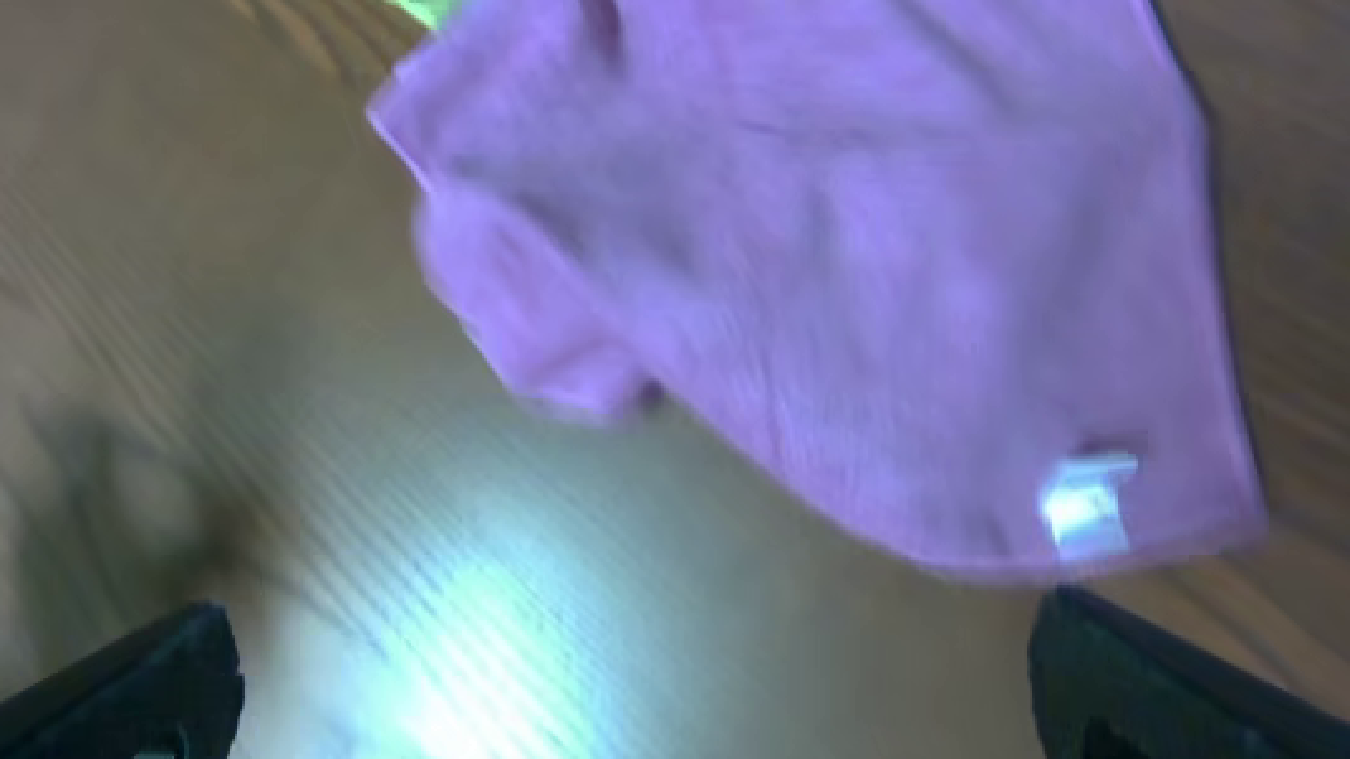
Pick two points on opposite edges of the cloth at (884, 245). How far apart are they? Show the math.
Actual size ≈ 28.4 cm
Edge pixels: (420, 245), (1212, 245)
Size in pixels = 1212 − 420 = 792 px
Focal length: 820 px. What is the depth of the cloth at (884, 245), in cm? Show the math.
Distance from the camera = focal length × actual size / size in pixels = 820 × 28.4 / 792 = 29.4 cm
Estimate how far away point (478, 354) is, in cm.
32.8
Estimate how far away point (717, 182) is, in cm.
30.9
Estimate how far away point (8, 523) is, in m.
0.389
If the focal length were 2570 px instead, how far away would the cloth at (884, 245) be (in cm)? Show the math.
Distance from the camera = focal length × actual size / size in pixels = 2570 × 28.4 / 792 = 92.2 cm
